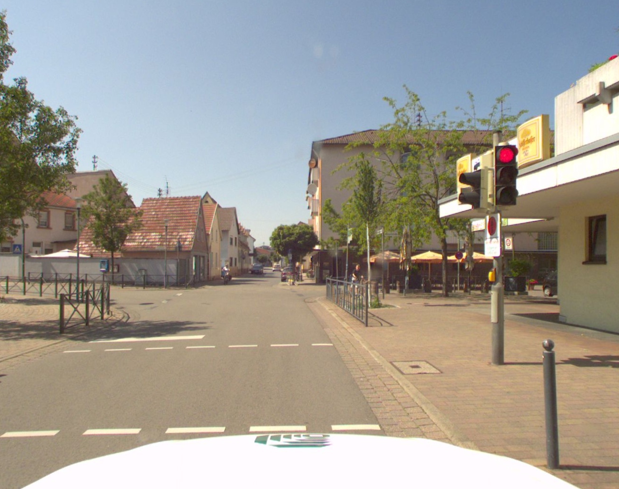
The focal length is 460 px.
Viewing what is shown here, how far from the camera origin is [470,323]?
34.6 ft

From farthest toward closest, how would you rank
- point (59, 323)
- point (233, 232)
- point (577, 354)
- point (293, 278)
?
point (233, 232)
point (293, 278)
point (59, 323)
point (577, 354)

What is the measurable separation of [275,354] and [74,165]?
965 cm

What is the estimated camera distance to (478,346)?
307 inches

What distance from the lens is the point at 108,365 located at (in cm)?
675

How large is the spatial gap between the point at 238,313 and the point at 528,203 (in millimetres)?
8935

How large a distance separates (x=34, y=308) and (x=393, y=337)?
47.7 ft

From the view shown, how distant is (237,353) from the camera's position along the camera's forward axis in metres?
7.52

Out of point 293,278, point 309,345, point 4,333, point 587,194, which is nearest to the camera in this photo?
point 309,345

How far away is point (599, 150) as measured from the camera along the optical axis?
702 cm

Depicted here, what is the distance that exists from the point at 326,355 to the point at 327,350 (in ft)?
1.47

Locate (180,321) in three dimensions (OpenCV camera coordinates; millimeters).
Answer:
(-3756, 2174, 12884)

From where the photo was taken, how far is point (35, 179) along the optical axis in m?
10.5

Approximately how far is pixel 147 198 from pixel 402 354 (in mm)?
38949

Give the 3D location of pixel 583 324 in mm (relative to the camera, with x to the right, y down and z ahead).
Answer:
(5877, 1729, 10311)

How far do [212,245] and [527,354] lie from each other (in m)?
41.2

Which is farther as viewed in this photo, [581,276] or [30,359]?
[581,276]

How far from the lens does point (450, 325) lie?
1040cm

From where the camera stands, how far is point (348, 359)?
7048 mm

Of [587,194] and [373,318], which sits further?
[373,318]

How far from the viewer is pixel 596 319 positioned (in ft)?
32.6

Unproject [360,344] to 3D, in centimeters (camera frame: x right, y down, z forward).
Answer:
(86, 178, 830)

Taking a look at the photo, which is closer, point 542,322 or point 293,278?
point 542,322
